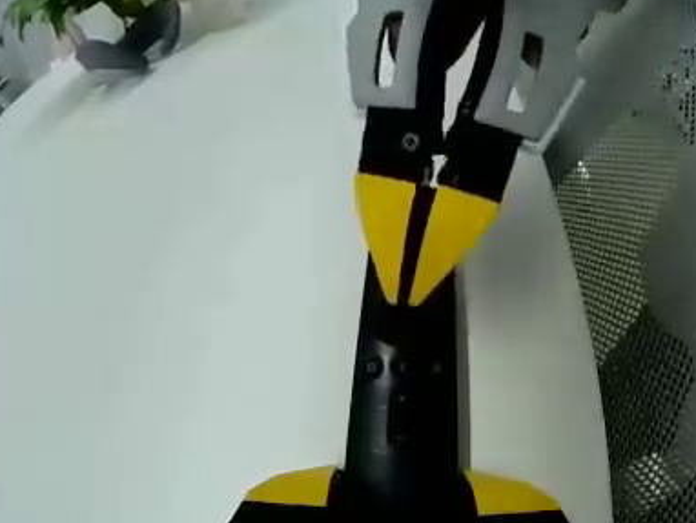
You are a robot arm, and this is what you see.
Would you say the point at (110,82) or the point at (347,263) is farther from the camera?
The point at (110,82)
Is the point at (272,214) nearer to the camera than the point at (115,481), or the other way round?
The point at (115,481)
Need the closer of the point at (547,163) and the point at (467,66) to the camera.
The point at (547,163)
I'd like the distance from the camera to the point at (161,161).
0.272 m
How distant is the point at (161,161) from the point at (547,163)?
0.289 m
